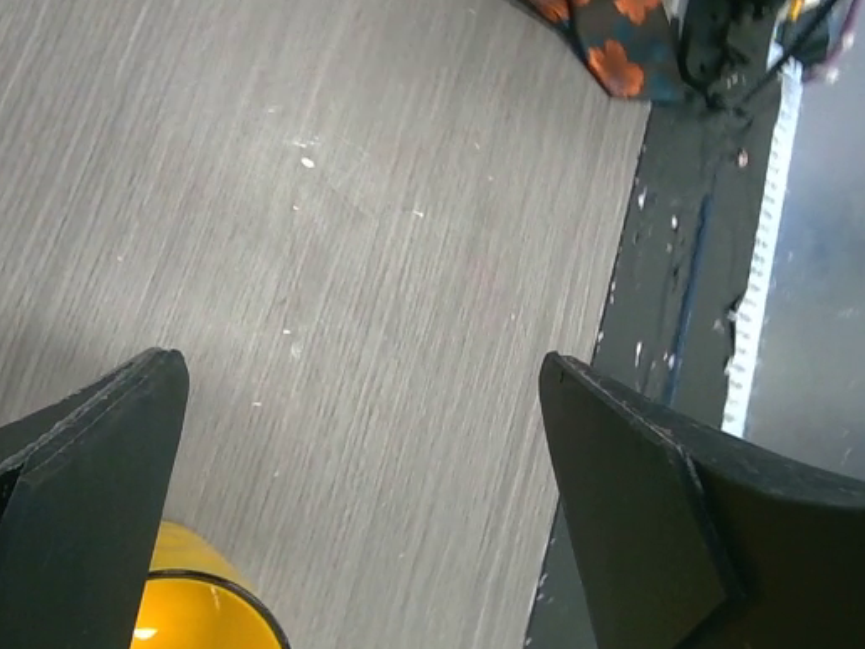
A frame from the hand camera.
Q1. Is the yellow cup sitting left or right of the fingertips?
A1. left

